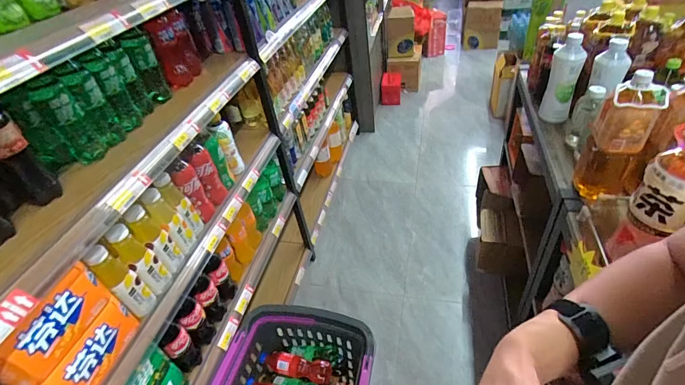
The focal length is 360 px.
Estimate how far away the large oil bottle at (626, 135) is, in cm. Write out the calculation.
Edge pixels: (653, 71), (585, 200)
Physical size: about 34.0 cm
Apparent size = sqrt((653 - 585)^2 + (200 - 71)^2) = 146 px
Distance = focal length * physical size / apparent size = 360 * 34.0 / 146 = 83.8 cm
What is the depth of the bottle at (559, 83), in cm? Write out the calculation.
Edge pixels: (577, 32), (548, 122)
Physical size: about 30.6 cm
Apparent size = sqrt((577 - 548)^2 + (122 - 32)^2) = 95 px
Distance = focal length * physical size / apparent size = 360 * 30.6 / 95 = 116.0 cm
